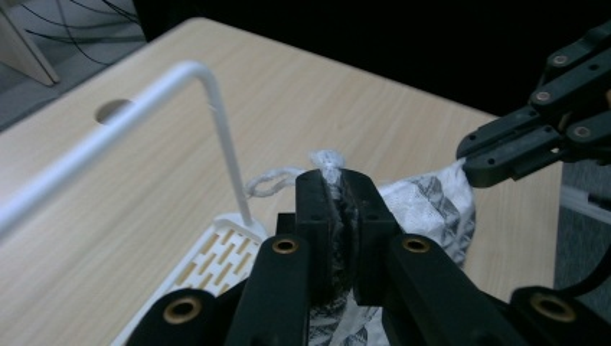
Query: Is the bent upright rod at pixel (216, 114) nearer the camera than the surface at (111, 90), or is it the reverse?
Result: The bent upright rod at pixel (216, 114).
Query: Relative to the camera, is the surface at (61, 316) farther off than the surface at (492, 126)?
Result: Yes.
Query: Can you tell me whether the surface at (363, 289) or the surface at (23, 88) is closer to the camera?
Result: The surface at (363, 289).
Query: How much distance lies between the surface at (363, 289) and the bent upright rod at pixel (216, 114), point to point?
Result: About 133 millimeters.
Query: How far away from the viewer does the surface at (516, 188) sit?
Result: About 346 millimeters.
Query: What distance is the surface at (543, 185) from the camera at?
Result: About 348 millimeters.
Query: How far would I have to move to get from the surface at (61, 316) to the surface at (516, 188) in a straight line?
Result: About 453 millimeters.
